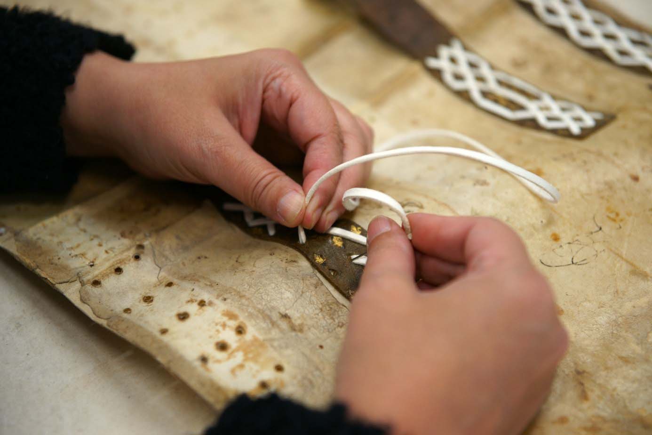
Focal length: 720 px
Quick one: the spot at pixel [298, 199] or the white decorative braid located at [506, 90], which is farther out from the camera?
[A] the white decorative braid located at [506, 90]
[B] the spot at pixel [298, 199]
A

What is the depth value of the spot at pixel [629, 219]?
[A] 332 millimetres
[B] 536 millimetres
A

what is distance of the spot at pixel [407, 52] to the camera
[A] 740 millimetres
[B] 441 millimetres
B

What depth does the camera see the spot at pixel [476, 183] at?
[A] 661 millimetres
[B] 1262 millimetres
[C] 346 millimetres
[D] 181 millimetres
C

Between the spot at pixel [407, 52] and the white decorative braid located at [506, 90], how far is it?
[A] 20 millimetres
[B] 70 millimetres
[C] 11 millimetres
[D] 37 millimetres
B

